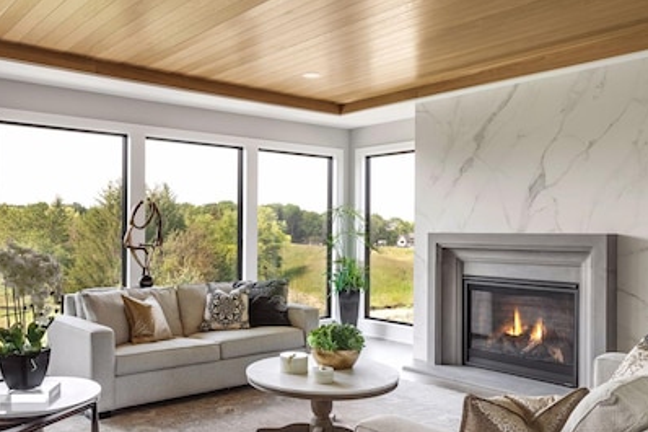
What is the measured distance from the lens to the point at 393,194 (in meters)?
7.50

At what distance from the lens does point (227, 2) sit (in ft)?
12.2

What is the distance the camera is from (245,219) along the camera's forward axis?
6886mm

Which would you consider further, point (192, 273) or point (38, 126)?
point (192, 273)

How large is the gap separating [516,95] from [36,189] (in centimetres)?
416

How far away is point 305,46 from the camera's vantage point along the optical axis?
466cm

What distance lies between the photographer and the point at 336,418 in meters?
4.29

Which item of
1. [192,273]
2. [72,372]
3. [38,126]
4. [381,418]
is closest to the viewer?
[381,418]

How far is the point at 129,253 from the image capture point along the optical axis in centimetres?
584

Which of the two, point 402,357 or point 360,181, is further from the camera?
point 360,181

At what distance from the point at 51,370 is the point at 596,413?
4.07 metres

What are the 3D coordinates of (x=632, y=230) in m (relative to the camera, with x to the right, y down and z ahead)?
(2.23, 0.11, 4.84)

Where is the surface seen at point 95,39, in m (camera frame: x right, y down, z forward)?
(-1.63, -1.25, 4.45)

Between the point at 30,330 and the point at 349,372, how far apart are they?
188 cm

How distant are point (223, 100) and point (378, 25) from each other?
2.25 m

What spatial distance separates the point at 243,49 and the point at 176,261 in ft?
8.04

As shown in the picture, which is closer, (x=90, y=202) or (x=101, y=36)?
(x=101, y=36)

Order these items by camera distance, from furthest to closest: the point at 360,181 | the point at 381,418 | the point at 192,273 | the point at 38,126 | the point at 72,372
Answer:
1. the point at 360,181
2. the point at 192,273
3. the point at 38,126
4. the point at 72,372
5. the point at 381,418

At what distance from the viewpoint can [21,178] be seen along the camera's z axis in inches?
207

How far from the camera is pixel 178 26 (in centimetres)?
417

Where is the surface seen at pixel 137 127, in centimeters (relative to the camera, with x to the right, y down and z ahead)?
(-177, -83, 592)

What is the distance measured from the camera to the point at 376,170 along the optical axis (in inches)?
303

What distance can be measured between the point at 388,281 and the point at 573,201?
275cm
